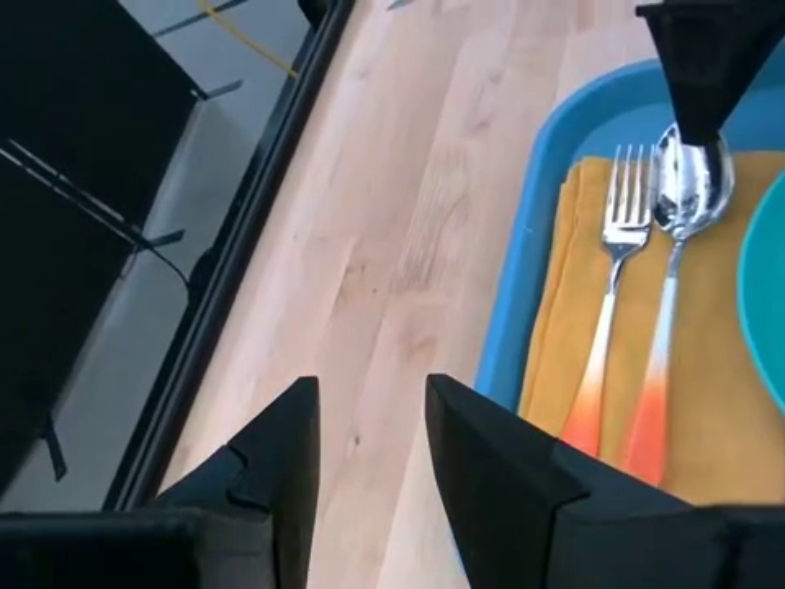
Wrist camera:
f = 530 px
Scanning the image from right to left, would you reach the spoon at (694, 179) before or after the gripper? before
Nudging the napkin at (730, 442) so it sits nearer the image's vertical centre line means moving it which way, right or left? left
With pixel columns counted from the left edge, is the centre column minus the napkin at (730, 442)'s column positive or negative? negative
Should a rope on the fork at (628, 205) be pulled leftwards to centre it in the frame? yes
